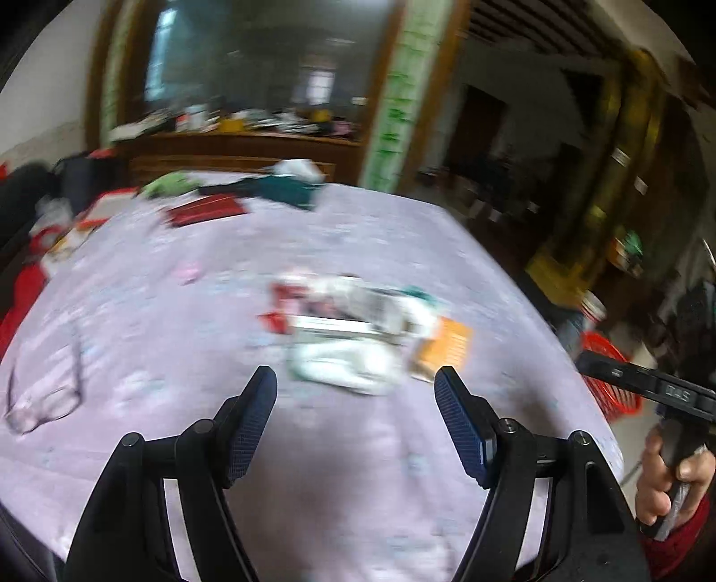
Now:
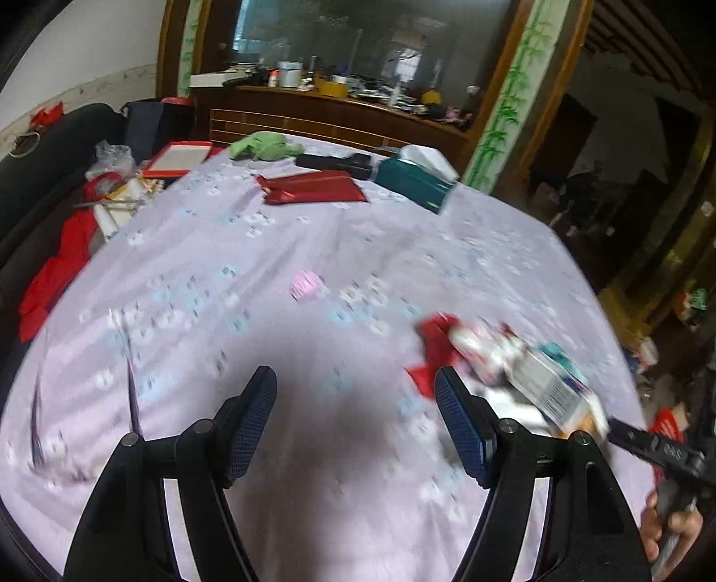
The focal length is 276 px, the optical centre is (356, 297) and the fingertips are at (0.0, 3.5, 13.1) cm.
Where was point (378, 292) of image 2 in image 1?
[246, 271]
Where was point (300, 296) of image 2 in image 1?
[184, 282]
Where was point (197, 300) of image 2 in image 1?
[118, 294]
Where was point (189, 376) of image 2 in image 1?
[112, 339]
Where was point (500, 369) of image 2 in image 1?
[324, 297]
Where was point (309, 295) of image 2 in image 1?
[191, 281]
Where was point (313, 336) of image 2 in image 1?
[191, 304]
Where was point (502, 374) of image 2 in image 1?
[329, 302]
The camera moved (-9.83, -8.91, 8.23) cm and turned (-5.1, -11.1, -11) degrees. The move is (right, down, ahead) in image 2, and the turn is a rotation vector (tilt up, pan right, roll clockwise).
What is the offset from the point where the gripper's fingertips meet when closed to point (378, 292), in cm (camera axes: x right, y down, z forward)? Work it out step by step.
Match in image 1: (246, 271)
Lens distortion: too large to triangulate
Depth ≈ 30.7 cm
Right of the camera = (x − centre x) × depth ÷ focal length = (378 − 356) × 30.7 ÷ 276 = 2.4 cm
Down from the camera = (y − centre y) × depth ÷ focal length = (292 − 297) × 30.7 ÷ 276 = -0.6 cm
Offset = (right, down, depth) − fingertips = (2.4, -0.6, 30.7) − (0.0, 3.5, 13.1) = (2.4, -4.1, 17.6) cm
Would the fingertips close on that exact spot? no
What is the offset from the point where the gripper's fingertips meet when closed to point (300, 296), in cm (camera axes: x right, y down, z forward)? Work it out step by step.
Match in image 1: (184, 282)
Lens distortion: too large to triangulate
Depth ≈ 27.8 cm
Right of the camera = (x − centre x) × depth ÷ focal length = (300 − 356) × 27.8 ÷ 276 = -5.6 cm
Down from the camera = (y − centre y) × depth ÷ focal length = (296 − 297) × 27.8 ÷ 276 = -0.1 cm
Offset = (right, down, depth) − fingertips = (-5.6, -0.1, 27.8) − (0.0, 3.5, 13.1) = (-5.6, -3.6, 14.7) cm
Would the fingertips close on that exact spot? no
